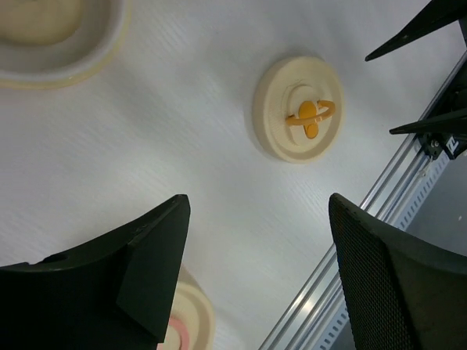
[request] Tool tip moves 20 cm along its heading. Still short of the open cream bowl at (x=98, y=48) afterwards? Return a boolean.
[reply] False
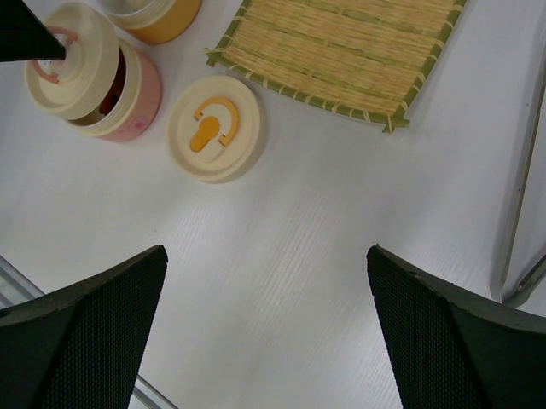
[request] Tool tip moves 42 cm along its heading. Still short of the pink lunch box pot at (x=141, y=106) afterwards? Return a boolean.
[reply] False
